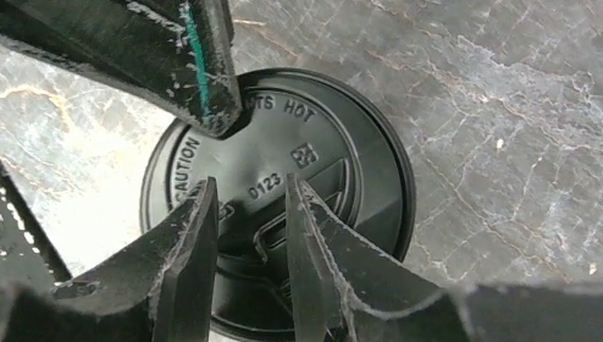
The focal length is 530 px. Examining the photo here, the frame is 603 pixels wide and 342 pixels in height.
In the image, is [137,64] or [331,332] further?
[137,64]

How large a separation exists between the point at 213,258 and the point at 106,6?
0.07 metres

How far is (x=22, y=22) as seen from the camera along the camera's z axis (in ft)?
0.41

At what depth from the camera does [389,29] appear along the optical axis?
0.943ft

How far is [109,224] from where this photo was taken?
0.948 feet

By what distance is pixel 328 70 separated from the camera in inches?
11.33

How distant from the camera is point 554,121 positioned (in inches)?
10.93

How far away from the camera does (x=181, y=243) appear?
96 mm

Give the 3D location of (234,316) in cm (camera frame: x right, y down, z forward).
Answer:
(-2.0, 4.2, 15.5)

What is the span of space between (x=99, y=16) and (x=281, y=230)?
0.08 meters

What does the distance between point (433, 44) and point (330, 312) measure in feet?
0.78

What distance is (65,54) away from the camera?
0.432 ft

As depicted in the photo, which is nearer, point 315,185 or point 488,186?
point 315,185

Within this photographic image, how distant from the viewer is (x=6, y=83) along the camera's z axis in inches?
11.85

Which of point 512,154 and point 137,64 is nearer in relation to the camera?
point 137,64

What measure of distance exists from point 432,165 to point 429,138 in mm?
14

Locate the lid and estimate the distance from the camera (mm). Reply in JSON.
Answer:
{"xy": [352, 167], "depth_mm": 164}

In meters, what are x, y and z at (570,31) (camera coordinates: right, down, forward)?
(0.139, -0.073, 0.281)
